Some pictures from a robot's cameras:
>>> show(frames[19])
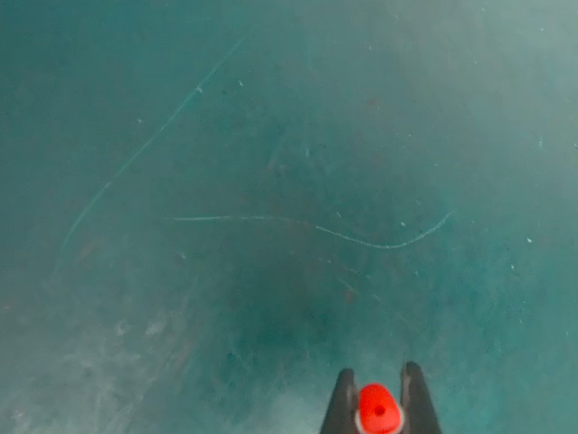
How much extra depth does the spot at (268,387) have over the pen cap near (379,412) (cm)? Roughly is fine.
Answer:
6 centimeters
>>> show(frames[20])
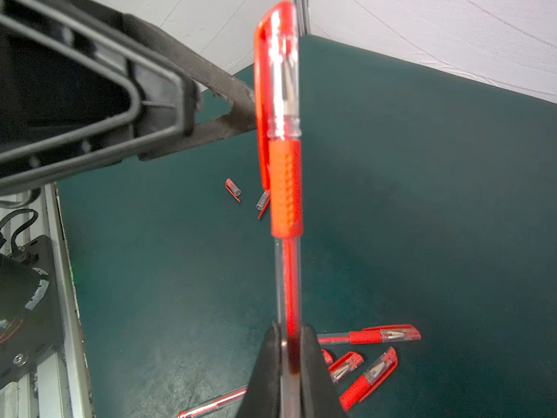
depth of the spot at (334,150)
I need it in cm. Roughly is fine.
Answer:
42 centimeters
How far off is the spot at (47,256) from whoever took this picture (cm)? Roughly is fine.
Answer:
37 centimeters
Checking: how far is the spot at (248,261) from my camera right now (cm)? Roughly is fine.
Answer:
32 centimeters
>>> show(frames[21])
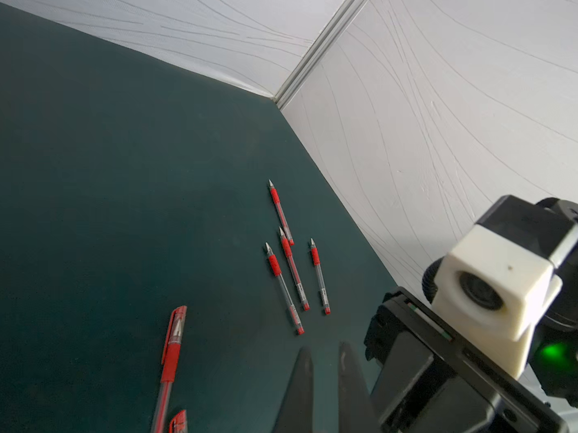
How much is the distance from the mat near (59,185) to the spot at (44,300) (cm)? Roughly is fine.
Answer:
11 centimeters
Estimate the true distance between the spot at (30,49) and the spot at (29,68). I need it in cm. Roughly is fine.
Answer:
4 centimeters
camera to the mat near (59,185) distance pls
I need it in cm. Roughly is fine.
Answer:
30 centimeters
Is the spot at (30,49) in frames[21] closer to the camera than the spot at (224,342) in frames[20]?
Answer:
no
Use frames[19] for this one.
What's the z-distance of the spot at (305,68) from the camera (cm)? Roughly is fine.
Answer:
15 centimeters
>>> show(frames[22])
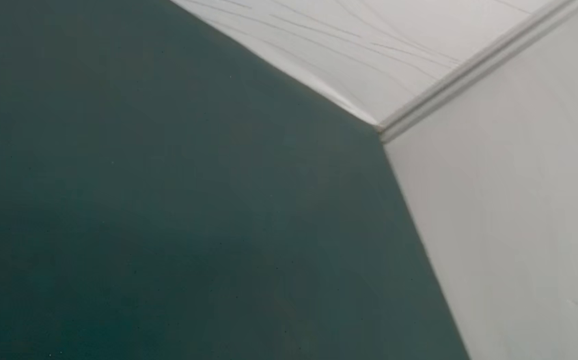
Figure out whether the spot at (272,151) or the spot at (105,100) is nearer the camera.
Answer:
the spot at (105,100)
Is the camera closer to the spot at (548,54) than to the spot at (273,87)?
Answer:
no
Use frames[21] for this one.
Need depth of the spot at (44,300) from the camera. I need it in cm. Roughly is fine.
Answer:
24 centimeters
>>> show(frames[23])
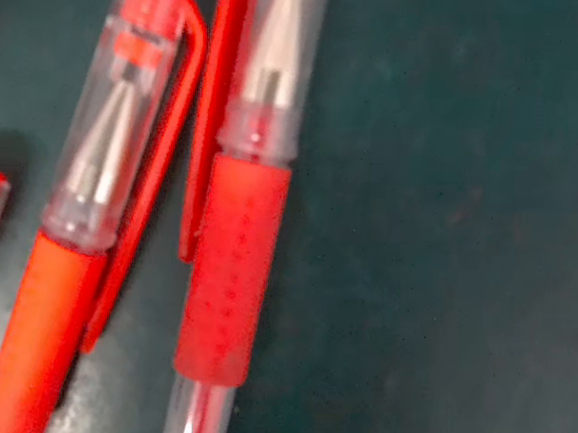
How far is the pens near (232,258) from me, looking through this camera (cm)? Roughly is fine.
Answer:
8 centimeters
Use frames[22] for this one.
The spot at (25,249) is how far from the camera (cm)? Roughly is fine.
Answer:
26 centimeters
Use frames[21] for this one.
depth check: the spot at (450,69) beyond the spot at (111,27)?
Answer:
yes
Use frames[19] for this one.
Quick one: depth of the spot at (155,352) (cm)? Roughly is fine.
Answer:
14 centimeters
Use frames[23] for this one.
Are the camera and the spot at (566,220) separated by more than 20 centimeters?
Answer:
no
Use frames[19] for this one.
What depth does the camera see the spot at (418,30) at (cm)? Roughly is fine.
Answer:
15 centimeters
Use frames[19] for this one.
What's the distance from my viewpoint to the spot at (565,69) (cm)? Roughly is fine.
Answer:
16 centimeters
